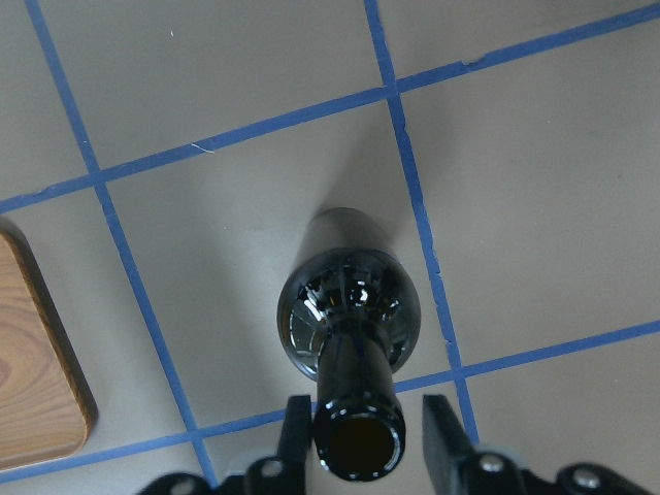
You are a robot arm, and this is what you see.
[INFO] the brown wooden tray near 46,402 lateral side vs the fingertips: left
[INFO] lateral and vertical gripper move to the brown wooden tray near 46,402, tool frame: 27 centimeters left; 11 centimeters down
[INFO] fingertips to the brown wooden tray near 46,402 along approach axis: 26 centimeters
